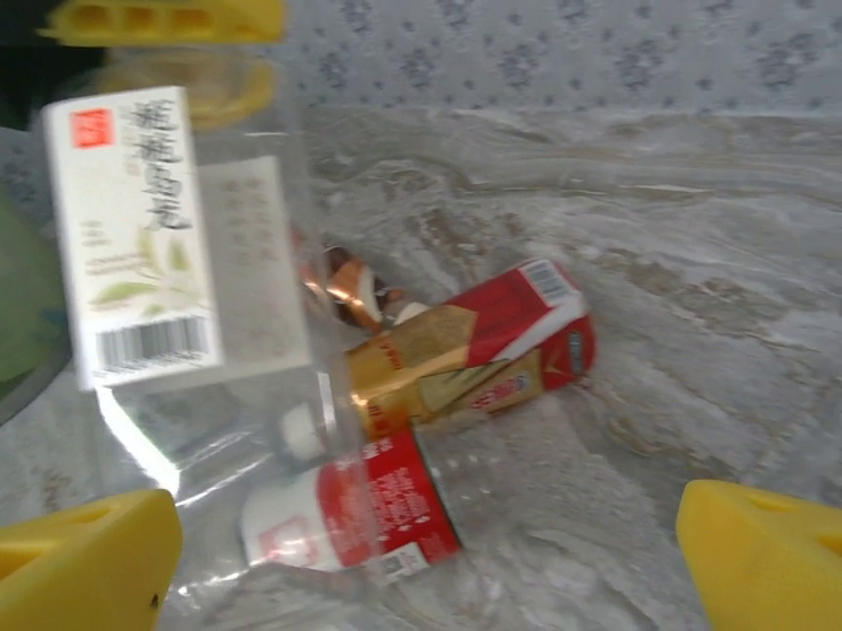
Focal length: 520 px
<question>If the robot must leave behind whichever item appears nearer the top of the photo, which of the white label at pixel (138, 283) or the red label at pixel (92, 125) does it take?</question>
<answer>the white label</answer>
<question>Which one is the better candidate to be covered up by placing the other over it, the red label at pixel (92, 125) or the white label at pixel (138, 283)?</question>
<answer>the red label</answer>
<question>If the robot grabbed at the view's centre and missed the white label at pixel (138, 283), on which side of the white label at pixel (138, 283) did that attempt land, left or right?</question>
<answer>right</answer>
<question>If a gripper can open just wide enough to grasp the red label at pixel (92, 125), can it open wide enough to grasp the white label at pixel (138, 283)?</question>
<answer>no</answer>
